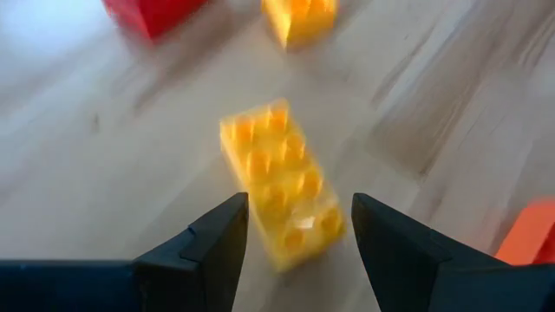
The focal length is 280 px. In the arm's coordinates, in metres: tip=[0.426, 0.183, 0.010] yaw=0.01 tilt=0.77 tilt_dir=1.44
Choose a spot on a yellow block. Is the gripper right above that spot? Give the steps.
Yellow block: pixel (279, 177)
Going straight down, the gripper lands at: (304, 209)
Gap right in the image ≈ -0.010 m
Gap up in the image ≈ 0.013 m
Image right, in the arm's axes = (cos(yaw), sin(yaw)) = (cos(0.01), sin(0.01)) = (1.000, 0.010)
Image up, in the arm's axes = (-sin(yaw), cos(yaw)) = (-0.010, 1.000)
Move = gap right × image right + gap up × image up = -0.010 × (1.000, 0.010) + 0.013 × (-0.010, 1.000) = (-0.010, 0.013) m
Target = tip + move = (0.426, 0.183) + (-0.010, 0.013) = (0.416, 0.196) m
Distance to move = √((-0.010)² + 0.013²) = 0.016 m
Lined up (within 0.02 m)? 0.016 < 0.02, so yes
